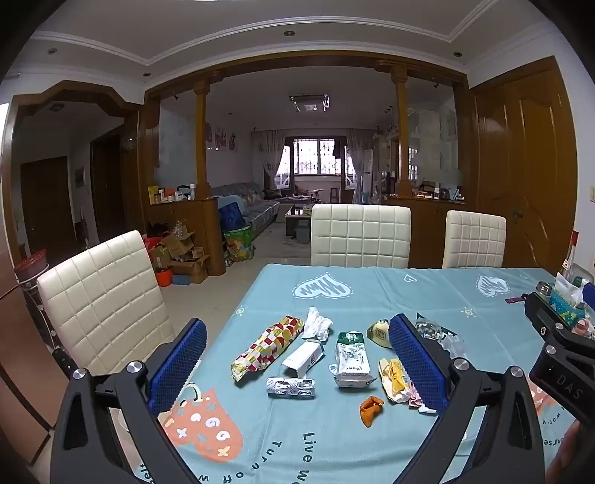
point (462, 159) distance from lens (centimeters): 184
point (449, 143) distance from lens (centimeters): 200
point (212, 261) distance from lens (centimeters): 240
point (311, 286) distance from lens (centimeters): 66
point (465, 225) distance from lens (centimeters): 81
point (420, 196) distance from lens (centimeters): 196
